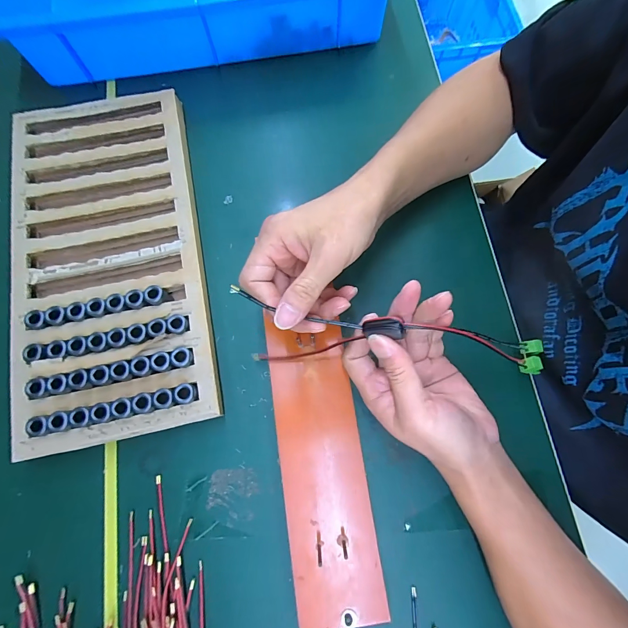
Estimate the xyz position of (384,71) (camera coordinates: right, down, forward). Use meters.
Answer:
(0.085, -0.290, 0.409)

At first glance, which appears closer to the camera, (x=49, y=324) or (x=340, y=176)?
(x=49, y=324)

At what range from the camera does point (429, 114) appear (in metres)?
0.31

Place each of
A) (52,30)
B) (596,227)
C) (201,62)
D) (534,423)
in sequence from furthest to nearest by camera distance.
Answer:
(201,62) → (52,30) → (534,423) → (596,227)

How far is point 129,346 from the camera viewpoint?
0.989 feet

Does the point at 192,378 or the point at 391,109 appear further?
the point at 391,109

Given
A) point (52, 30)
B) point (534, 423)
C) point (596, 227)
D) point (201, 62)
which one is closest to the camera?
point (596, 227)

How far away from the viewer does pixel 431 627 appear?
26.0 cm

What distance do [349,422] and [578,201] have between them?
10.67 inches

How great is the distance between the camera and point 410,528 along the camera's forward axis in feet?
0.92

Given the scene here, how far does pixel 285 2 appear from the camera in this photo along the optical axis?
0.35 metres

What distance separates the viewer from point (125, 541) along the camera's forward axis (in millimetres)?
287

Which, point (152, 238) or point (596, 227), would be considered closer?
point (596, 227)

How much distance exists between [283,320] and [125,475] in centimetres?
20.5

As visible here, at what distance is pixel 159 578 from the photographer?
273mm

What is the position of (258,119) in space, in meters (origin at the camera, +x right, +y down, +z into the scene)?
(-0.065, -0.229, 0.405)

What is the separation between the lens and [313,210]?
25.5 cm

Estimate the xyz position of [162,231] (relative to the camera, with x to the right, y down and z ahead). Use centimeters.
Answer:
(-15.1, -8.2, 34.1)

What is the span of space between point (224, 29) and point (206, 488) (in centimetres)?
46.5

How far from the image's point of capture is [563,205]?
0.29 metres

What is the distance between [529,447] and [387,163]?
27.3cm

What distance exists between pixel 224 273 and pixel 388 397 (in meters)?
0.20

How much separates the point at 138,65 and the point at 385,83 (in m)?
0.29
